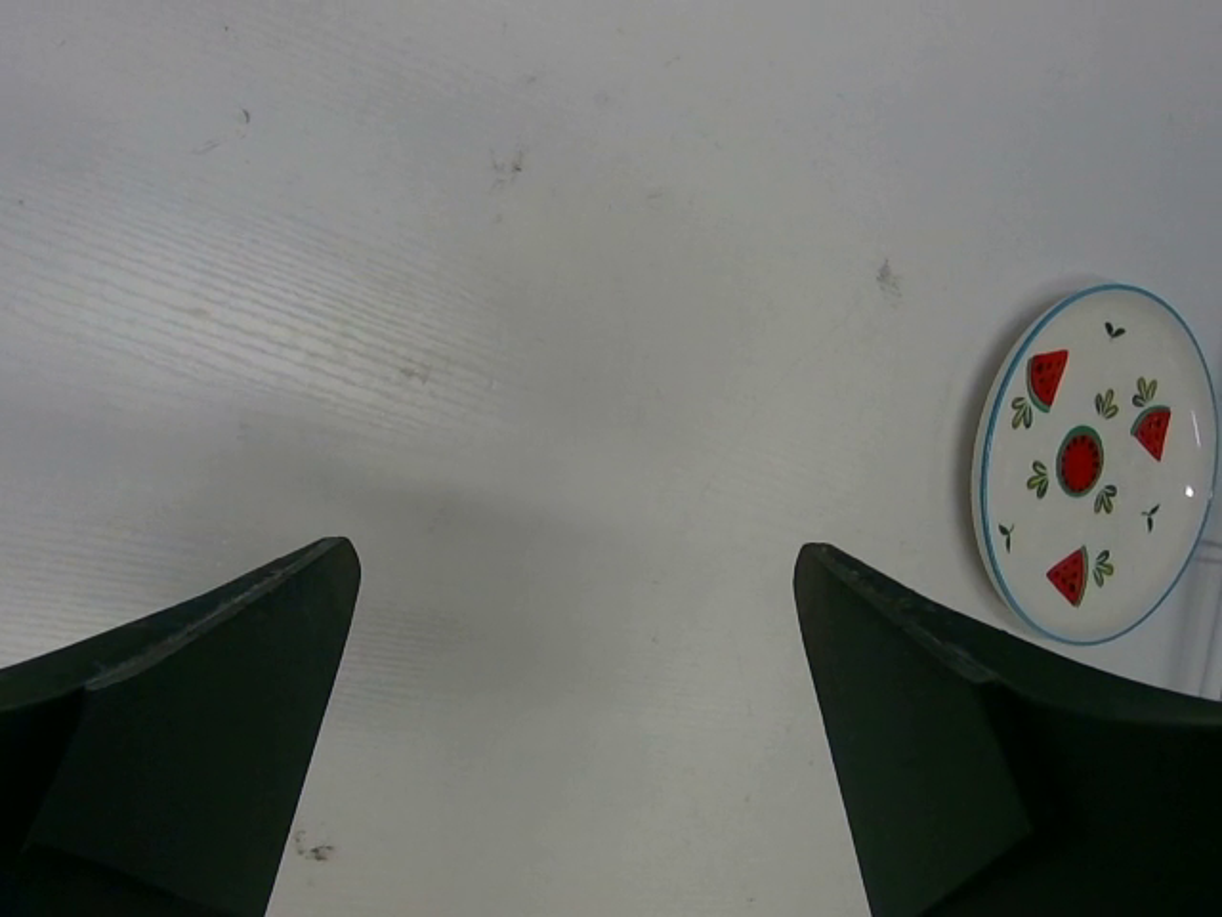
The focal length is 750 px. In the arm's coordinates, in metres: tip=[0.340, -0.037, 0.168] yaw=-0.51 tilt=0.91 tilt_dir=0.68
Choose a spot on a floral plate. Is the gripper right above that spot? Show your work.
Floral plate: pixel (1096, 438)
Where the gripper would land: (423, 493)
Offset right in the image: about 0.384 m
Offset up in the image: about 0.018 m
Image right, in the arm's axes = (cos(yaw), sin(yaw)) = (cos(-0.51), sin(-0.51)) = (0.873, -0.488)
Image up, in the arm's axes = (-sin(yaw), cos(yaw)) = (0.488, 0.873)
Move = offset right * image right + offset up * image up = 0.384 * (0.873, -0.488) + 0.018 * (0.488, 0.873) = (0.344, -0.172) m
Goal = tip + move = (0.340, -0.037) + (0.344, -0.172) = (0.684, -0.209) m
Length of the move = sqrt(0.344^2 + (-0.172)^2) = 0.385 m
Lined up (within 0.02 m)? 0.385 >= 0.02, so no
